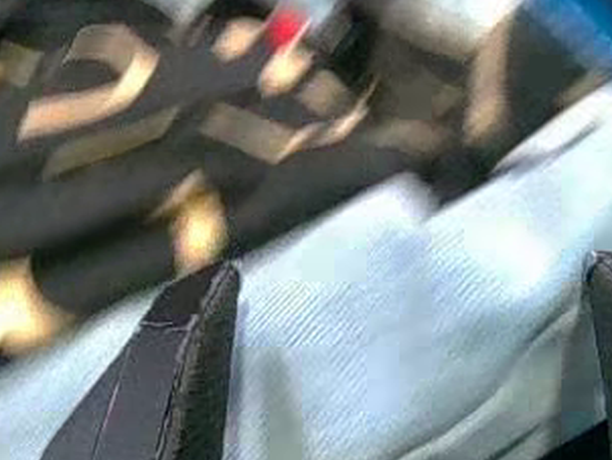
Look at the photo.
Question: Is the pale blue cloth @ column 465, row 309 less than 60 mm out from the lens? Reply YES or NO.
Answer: NO

